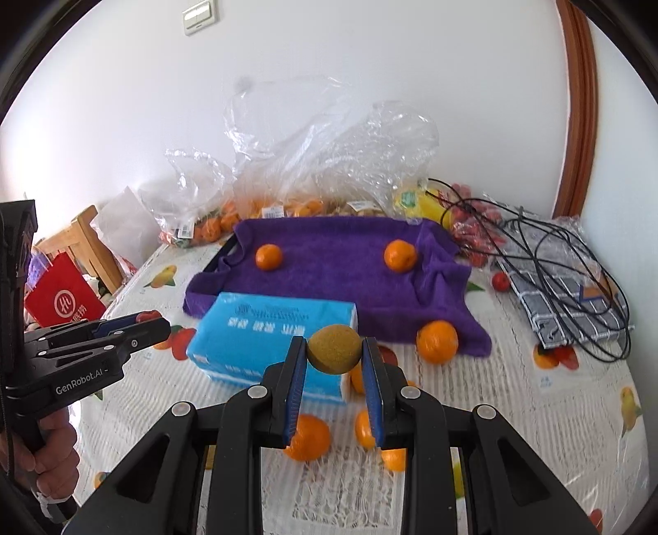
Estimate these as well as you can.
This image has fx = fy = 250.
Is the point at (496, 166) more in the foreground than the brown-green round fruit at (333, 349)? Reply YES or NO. NO.
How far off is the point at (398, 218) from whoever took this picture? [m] The depth is 0.391 metres.
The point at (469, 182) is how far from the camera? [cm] The camera is 45.2 centimetres from the point at (469, 182).
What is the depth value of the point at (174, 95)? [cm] Approximately 39.2 centimetres.
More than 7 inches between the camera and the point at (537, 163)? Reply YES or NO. YES.
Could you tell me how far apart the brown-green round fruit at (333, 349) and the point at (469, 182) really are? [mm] About 504 millimetres, straight-line.
